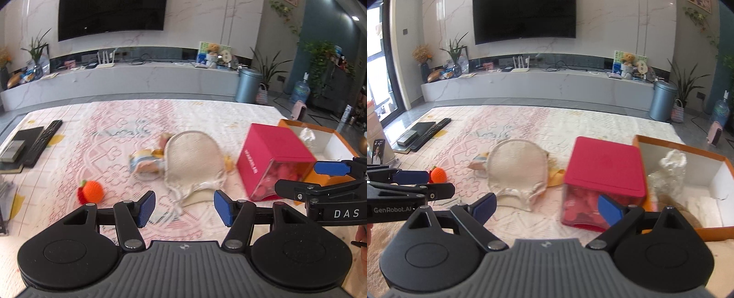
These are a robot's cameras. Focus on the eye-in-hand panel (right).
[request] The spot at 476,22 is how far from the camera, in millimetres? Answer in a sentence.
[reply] From where the picture was taken, the spot at 476,22 is about 1424 mm away.
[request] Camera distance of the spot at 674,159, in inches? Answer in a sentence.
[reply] The distance from the camera to the spot at 674,159 is 10.9 in.
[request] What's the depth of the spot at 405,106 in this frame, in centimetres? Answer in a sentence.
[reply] Seen from the camera, the spot at 405,106 lies at a depth of 185.7 cm.
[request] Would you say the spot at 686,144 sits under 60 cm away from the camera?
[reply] nope
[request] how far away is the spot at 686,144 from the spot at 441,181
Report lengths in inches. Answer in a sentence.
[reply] The distance of the spot at 441,181 from the spot at 686,144 is about 68.8 in.
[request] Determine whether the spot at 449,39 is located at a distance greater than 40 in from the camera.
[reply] yep
